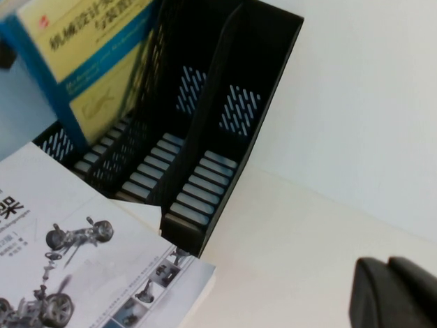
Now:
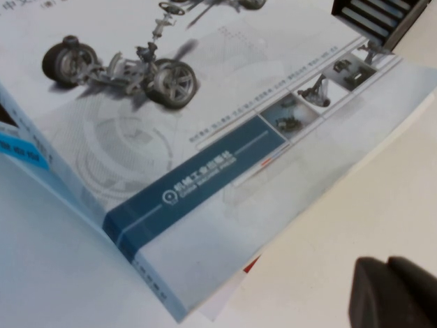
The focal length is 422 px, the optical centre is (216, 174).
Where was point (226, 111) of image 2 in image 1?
[92, 321]
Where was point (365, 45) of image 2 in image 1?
[174, 251]
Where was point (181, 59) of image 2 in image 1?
[62, 291]
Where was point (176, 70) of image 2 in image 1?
[59, 300]
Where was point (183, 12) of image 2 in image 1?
[60, 257]
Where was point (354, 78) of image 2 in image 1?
[167, 277]
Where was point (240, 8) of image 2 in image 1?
[97, 243]
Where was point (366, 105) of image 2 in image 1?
[174, 295]
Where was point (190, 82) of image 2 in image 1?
[68, 306]
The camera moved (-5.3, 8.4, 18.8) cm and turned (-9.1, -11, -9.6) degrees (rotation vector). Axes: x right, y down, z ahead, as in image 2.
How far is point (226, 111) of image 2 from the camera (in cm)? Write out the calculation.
Match in image 1: (92, 321)
Lens distortion: small
Corrected for the turn = (92, 321) rotated by (9.1, 11, 9.6) degrees = (164, 231)
Shift in y = 231 - 111 = 120 px
Pixels from centre = 231 - 174 = 57 px
Depth = (focal length * move down - pixels from centre * move ahead) / shift = (422 * 8.4 - 57 * 18.8) / 120 = (3544.8 - 1071.6) / 120 = 2473.2 / 120 = 20.6 cm
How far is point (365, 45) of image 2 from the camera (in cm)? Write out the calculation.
Match in image 1: (174, 251)
Lens distortion: small
Corrected for the turn = (174, 251) rotated by (9.1, 11, 9.6) degrees = (249, 182)
Shift in y = 182 - 45 = 137 px
Pixels from centre = 182 - 174 = 8 px
Depth = (focal length * move down - pixels from centre * move ahead) / shift = (422 * 8.4 - 8 * 18.8) / 137 = (3544.8 - 150.4) / 137 = 3394.4 / 137 = 24.8 cm
